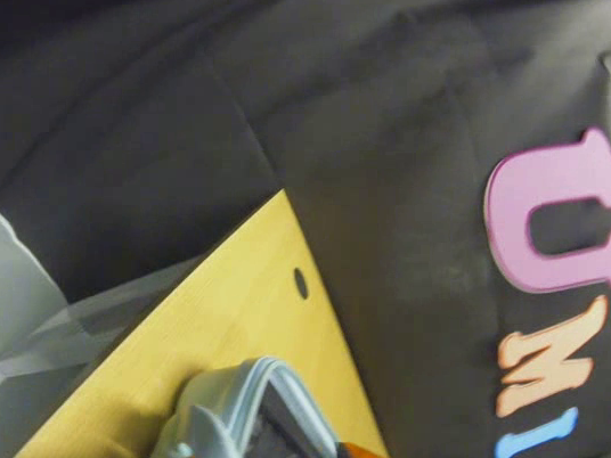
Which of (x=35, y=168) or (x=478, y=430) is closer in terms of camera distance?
(x=35, y=168)

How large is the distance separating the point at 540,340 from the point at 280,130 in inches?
27.24

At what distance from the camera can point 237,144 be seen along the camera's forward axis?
61.4 centimetres

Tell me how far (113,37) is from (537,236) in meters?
0.768

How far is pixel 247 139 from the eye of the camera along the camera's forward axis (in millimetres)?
611

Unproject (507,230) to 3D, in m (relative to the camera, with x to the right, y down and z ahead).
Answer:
(0.355, -0.013, 0.573)

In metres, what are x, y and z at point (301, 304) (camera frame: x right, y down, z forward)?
(-0.005, 0.127, 0.531)

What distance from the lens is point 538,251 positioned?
56.9 cm

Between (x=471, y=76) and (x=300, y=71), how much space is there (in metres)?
0.277

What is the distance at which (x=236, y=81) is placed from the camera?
55.8 centimetres

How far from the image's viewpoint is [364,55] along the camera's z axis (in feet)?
1.735

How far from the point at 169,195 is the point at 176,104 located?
0.648ft

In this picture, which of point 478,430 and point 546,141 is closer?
point 546,141

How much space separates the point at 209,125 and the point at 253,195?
0.535 ft

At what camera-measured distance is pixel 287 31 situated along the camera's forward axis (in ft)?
1.660

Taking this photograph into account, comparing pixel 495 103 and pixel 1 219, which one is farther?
pixel 1 219

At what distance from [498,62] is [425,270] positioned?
447 mm

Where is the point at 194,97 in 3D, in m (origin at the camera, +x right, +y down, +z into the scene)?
(-0.179, -0.263, 0.568)

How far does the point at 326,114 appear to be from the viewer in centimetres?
58.0

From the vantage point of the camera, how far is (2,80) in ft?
1.143

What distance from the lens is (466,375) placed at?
2.256 ft
